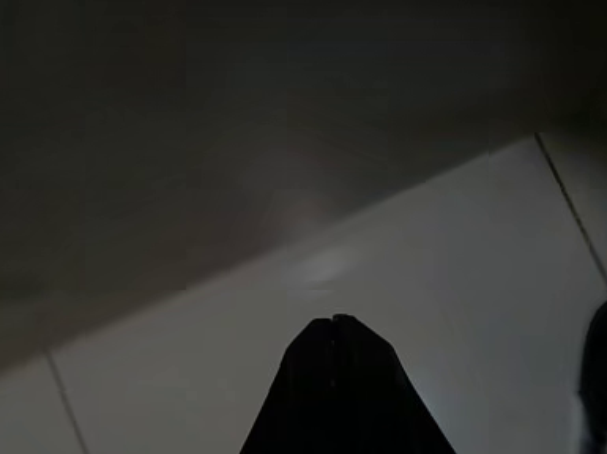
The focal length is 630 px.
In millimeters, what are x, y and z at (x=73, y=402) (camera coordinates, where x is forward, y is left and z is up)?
(713, 269, -205)

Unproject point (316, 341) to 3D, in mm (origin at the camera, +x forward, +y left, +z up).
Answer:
(93, -2, -17)

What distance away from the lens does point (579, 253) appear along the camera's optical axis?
57.8cm

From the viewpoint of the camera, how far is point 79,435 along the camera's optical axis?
0.709 meters

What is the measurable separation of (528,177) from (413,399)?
1.801ft

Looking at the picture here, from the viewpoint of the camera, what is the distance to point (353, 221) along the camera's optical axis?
2.063 feet

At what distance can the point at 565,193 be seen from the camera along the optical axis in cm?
58.4

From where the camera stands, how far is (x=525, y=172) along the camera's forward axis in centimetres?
59.2

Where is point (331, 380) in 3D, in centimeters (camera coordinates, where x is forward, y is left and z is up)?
(8.4, -0.4, -2.1)

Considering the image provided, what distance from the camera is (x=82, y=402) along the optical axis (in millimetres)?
709

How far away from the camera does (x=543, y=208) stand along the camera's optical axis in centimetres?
58.7

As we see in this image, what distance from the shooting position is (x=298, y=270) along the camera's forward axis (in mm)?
645

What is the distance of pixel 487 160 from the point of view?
600mm
